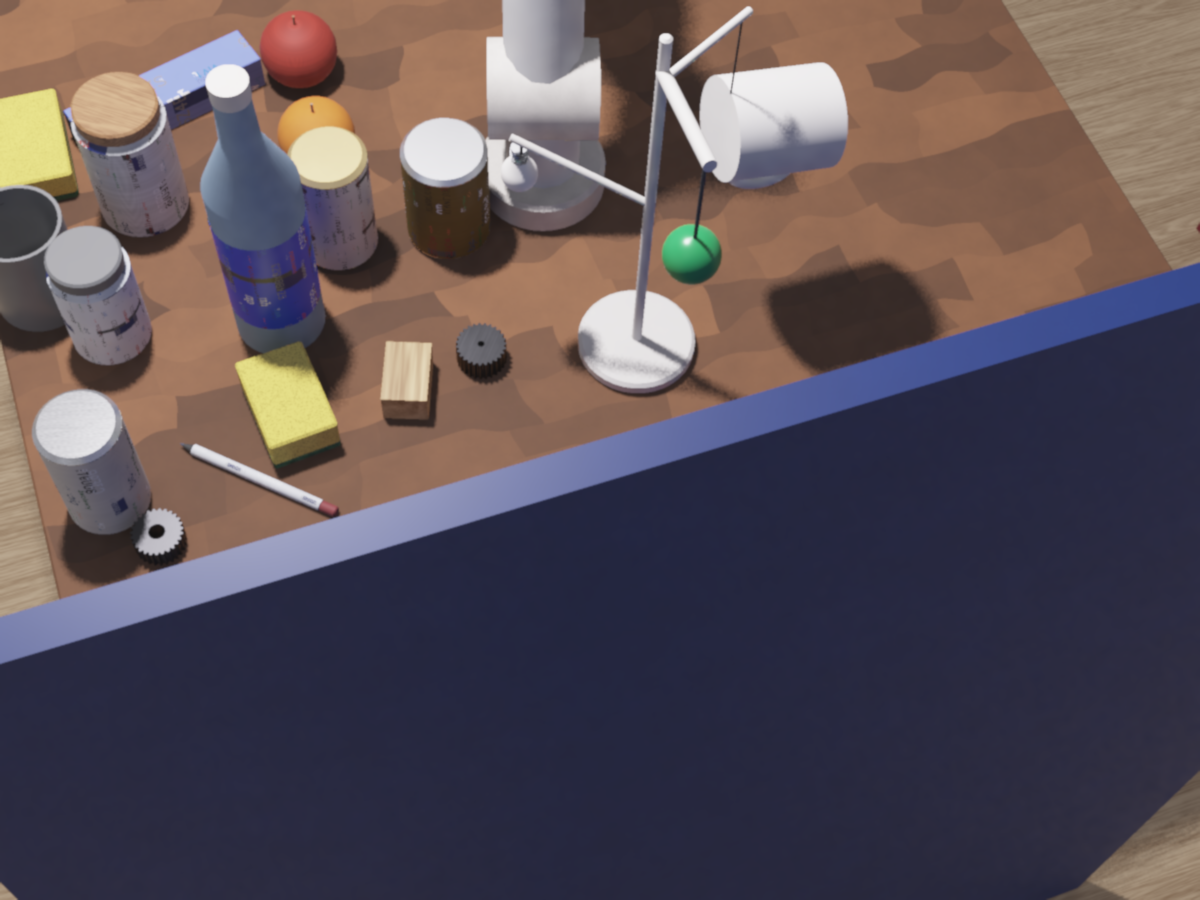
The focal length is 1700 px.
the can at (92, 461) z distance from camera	4 feet.
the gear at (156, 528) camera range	4 feet.
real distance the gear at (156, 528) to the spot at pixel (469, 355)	1 foot.
